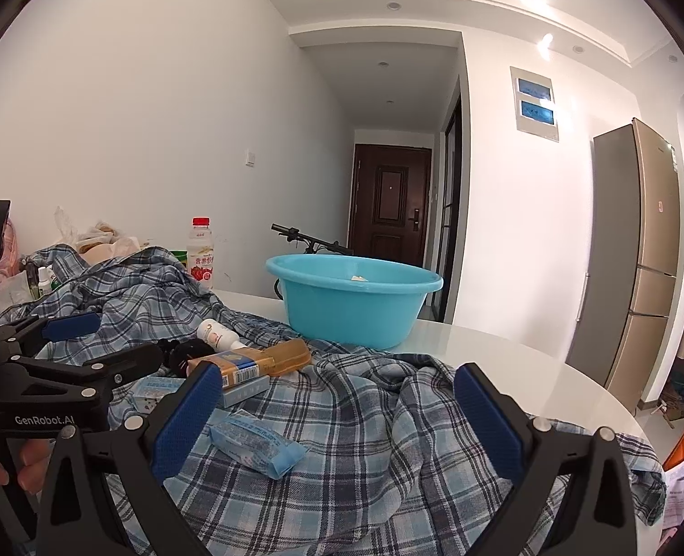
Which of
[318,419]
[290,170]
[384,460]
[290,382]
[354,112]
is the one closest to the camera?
[384,460]

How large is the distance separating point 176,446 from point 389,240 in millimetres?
4306

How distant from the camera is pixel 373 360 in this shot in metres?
0.307

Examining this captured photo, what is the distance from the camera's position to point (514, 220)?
139.2cm

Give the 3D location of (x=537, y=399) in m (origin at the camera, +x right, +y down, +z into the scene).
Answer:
(0.268, 0.164, 0.282)

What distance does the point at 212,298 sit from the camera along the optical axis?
48.0 centimetres

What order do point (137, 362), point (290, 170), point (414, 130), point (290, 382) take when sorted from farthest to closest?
point (414, 130) > point (290, 170) > point (290, 382) > point (137, 362)

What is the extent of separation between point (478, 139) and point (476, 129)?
6.3cm

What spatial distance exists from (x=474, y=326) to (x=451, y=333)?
1.224m

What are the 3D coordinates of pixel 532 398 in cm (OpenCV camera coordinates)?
(26.4, 16.3, 28.9)

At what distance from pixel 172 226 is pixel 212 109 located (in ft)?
1.936

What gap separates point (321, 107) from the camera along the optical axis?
2.385 meters

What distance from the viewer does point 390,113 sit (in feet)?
10.589

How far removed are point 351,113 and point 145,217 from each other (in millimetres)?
3371

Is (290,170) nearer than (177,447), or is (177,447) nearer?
(177,447)

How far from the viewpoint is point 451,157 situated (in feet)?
8.650

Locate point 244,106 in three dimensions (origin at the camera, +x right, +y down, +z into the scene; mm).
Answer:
(-533, -952, 1257)

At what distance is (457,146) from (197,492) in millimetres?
2855

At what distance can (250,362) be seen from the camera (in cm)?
27.6

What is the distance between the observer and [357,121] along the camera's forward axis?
3.659 meters

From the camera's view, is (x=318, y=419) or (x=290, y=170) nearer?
(x=318, y=419)

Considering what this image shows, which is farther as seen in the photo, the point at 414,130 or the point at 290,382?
the point at 414,130

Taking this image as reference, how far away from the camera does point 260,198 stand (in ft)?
5.403
